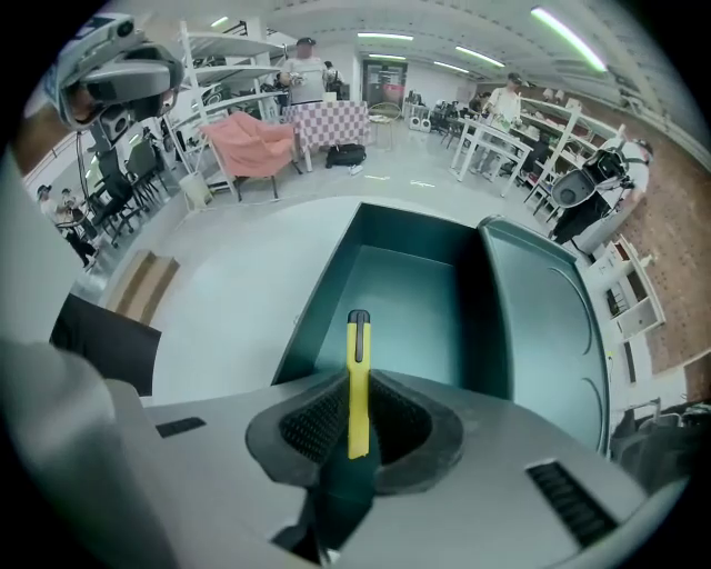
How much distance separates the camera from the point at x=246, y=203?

1.5 metres

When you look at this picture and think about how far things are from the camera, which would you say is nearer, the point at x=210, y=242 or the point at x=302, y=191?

the point at x=210, y=242

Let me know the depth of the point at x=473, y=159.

2.2 metres

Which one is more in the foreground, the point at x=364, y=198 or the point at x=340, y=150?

the point at x=364, y=198

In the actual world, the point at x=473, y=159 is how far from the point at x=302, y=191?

3.0 metres

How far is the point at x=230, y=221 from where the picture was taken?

1.4 metres

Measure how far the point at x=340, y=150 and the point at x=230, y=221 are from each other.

1.6 metres

